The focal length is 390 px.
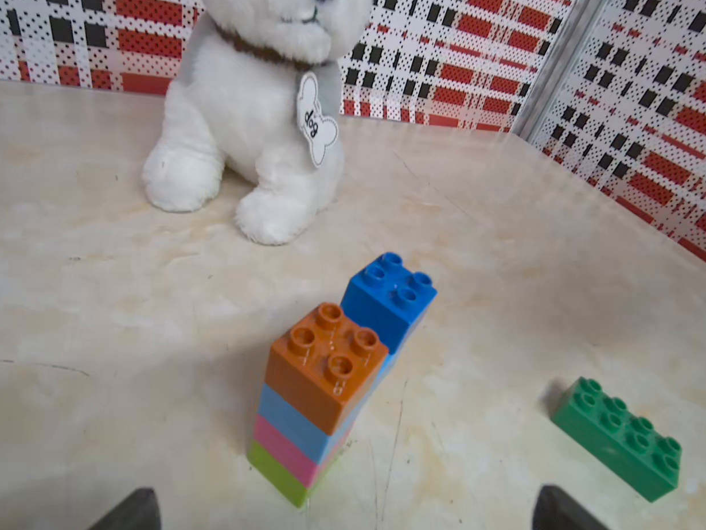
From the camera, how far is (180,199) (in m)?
0.284

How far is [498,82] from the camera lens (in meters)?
0.730

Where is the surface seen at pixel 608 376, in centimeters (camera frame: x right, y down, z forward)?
(19.2, 8.0, 29.2)

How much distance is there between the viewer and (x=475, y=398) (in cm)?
23.9

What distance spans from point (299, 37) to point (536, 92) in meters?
0.699

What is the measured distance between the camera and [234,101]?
25.7 centimetres

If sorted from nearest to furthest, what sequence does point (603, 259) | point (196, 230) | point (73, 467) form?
point (73, 467)
point (196, 230)
point (603, 259)

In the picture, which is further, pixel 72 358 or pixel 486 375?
pixel 486 375

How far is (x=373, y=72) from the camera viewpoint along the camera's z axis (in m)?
0.618

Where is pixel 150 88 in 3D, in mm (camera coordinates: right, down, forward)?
(-249, -202, 482)

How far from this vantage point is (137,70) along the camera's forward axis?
0.467 m

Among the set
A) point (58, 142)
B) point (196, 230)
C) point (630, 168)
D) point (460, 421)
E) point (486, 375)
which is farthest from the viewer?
point (630, 168)

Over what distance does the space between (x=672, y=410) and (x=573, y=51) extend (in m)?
0.655

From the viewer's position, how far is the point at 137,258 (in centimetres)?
24.6

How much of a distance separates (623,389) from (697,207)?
0.480 metres

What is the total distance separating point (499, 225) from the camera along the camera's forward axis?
1.432 ft

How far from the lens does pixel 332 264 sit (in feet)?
0.978

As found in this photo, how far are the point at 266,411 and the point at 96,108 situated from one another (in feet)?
1.219

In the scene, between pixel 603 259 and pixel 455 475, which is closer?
pixel 455 475

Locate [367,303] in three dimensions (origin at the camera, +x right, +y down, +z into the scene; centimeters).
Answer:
(0.6, 1.5, 15.9)

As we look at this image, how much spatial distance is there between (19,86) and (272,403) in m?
0.415

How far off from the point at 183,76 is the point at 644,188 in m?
0.711

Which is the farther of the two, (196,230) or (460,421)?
(196,230)
